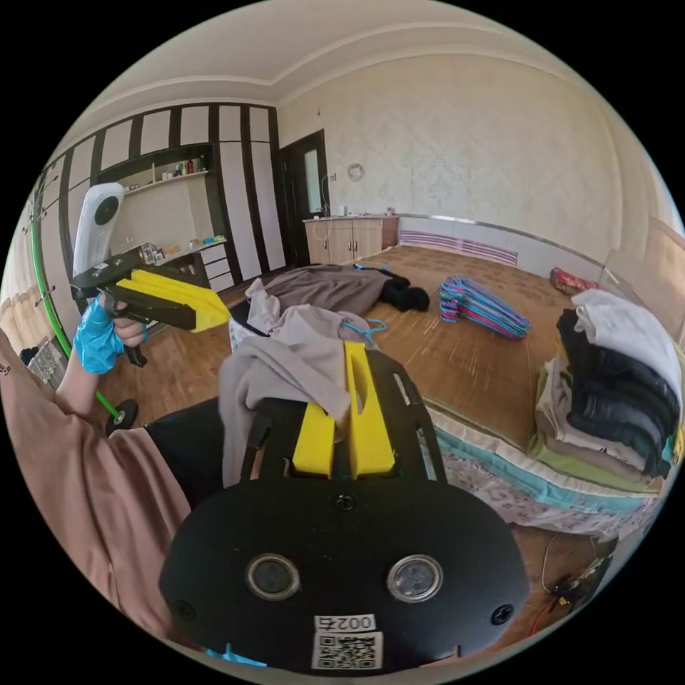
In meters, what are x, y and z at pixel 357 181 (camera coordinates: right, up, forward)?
(0.162, 2.235, 2.224)

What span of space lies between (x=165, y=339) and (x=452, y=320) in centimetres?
313.3

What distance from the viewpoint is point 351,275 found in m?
1.105

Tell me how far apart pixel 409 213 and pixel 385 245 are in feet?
1.827

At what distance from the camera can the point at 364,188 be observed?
7.303 ft

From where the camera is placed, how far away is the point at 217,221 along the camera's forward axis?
254.4cm

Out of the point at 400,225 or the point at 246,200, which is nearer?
the point at 400,225

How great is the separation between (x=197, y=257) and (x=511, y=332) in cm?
364.6

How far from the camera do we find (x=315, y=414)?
76 millimetres

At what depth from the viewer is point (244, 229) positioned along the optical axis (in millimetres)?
2801

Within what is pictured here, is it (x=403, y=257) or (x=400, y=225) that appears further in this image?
(x=400, y=225)

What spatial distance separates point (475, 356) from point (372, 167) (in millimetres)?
2747

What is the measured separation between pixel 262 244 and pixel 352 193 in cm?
183.1

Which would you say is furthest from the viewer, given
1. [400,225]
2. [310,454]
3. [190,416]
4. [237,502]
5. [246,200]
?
[246,200]

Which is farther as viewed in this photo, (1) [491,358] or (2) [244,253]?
(2) [244,253]

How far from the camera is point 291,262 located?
148.62 inches

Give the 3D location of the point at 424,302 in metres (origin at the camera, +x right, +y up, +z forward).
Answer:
(0.329, 0.169, 0.784)

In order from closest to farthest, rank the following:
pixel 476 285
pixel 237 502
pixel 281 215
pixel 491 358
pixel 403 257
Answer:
pixel 237 502 → pixel 491 358 → pixel 476 285 → pixel 403 257 → pixel 281 215

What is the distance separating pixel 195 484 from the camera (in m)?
0.217

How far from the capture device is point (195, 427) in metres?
0.289

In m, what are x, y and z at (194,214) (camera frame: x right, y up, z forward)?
(-2.579, 2.196, 2.376)

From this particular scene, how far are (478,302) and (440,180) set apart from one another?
6.623 ft

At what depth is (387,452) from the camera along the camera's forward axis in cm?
6.2
